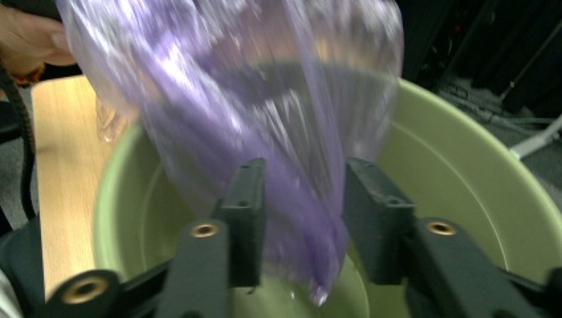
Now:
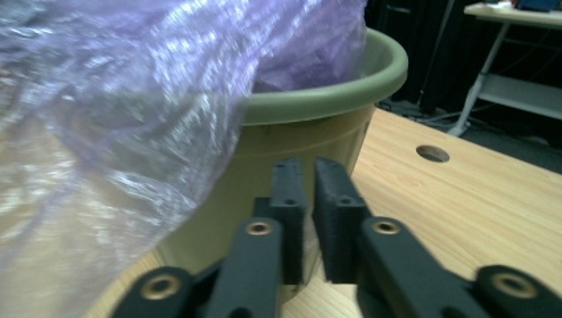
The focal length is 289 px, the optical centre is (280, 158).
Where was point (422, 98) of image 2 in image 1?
[509, 92]
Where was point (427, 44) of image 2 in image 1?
[543, 28]
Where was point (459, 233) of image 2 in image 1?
out of view
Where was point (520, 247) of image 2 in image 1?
out of view
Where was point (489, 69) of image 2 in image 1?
out of view
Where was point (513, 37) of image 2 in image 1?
out of view
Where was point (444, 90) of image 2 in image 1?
[541, 90]
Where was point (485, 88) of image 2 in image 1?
out of view
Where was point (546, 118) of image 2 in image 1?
out of view
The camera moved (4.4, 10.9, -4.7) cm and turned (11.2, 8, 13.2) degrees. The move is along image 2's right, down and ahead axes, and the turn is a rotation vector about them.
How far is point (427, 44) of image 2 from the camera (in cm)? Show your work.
Match in image 1: (543, 28)
Lens distortion: small
With the camera's turn undone = (543, 28) rotated by (-11.2, -8, -13.2) degrees = (438, 58)
Parallax in y = 58 - 44 = 14 px
Pixels from centre = 58 - 158 = -100 px
Depth = (focal length * move down - pixels from centre * move ahead) / parallax = (289 * 10.9 - (-100) * (-4.7)) / 14 = (3150.1 - 470) / 14 = 2680.1 / 14 = 191.4 cm
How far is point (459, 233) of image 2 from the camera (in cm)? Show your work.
Match in image 1: out of view, so can't triangulate
Depth: about 31.6 cm
